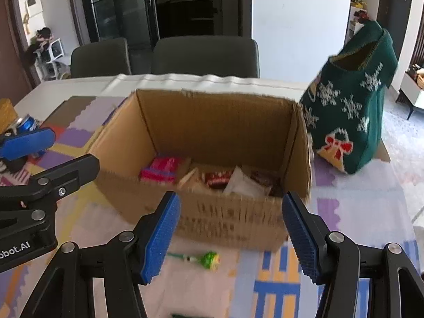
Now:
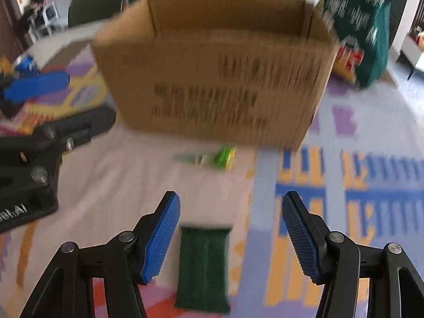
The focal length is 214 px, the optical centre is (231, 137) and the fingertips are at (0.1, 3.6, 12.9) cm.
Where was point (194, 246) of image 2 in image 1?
out of view
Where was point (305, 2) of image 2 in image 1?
[293, 107]
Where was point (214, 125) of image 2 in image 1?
[200, 235]
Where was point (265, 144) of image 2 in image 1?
[247, 248]
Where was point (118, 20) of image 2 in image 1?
[109, 123]
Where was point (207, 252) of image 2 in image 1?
out of view
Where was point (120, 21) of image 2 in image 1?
[111, 125]
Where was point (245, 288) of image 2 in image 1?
out of view
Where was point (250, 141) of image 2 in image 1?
[233, 246]
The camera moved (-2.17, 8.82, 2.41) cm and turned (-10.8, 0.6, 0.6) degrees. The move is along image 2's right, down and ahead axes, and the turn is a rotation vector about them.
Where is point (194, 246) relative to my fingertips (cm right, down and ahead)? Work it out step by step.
In image 1: out of view, so can't triangulate
Depth by eye ≈ 18.4 cm
Right of the camera ≈ -3.5 cm
Down from the camera ≈ 10.4 cm
Offset = (right, down, depth) - fingertips = (-3.5, 10.4, 18.4) - (0.1, 3.6, 12.9) = (-3.6, 6.8, 5.5) cm
Is that point where the fingertips would close? no
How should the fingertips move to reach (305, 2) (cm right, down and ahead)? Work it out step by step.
In image 1: (293, 107)
Lens distortion: too large to triangulate
Depth by eye ≈ 22.6 cm
Right of the camera ≈ 9.7 cm
Down from the camera ≈ -17.5 cm
Offset = (right, down, depth) - fingertips = (9.7, -17.5, 22.6) - (0.1, 3.6, 12.9) = (9.6, -21.1, 9.7) cm
Is that point where the fingertips would close? no
